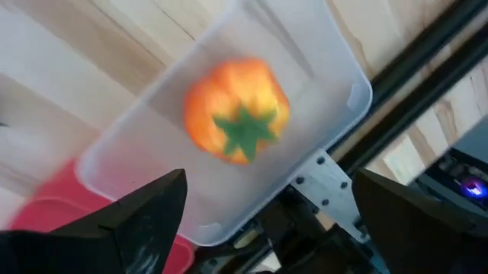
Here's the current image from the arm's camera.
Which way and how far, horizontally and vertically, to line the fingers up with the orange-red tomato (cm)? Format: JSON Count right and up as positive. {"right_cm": -1.7, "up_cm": 2.0}
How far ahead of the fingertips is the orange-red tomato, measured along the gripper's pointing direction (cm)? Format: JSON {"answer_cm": 6.6}
